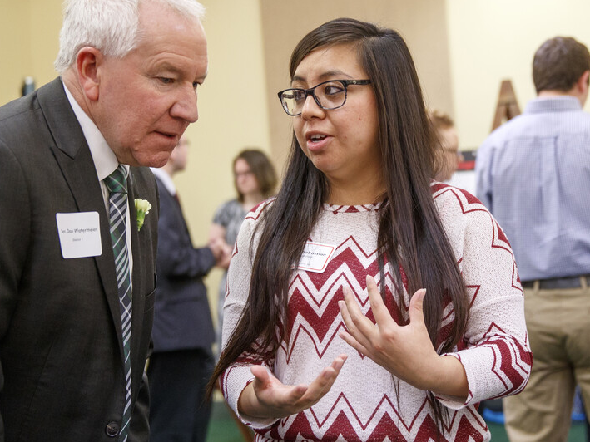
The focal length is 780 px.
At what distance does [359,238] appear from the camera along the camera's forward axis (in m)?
1.43

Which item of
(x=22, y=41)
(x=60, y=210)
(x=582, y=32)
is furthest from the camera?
(x=22, y=41)

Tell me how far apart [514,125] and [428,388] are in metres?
2.05

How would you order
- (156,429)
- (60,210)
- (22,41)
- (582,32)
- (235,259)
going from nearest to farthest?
(60,210) < (235,259) < (156,429) < (582,32) < (22,41)

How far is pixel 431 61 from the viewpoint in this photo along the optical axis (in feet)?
19.2

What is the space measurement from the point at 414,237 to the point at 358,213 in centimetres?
14

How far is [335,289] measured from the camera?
1371 millimetres

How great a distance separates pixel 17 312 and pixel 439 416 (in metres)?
0.72

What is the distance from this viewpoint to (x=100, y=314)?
1.37 meters

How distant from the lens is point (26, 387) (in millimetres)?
1322

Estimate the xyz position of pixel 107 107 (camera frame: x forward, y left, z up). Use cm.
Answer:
(142, 33, 20)

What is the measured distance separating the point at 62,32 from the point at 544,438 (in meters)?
2.32

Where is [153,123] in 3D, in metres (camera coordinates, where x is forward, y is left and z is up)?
(1.44, 0.26, 0.18)

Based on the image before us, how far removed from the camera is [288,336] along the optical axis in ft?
4.67

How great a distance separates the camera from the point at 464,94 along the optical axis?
229 inches

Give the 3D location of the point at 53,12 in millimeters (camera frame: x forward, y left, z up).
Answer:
(6646, 2001, 1733)

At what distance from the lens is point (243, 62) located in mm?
6332

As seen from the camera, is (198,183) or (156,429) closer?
(156,429)

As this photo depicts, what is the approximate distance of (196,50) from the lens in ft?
4.73

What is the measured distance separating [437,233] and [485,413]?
4.15 metres

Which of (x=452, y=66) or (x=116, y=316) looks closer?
(x=116, y=316)

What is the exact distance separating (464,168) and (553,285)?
2.01 metres
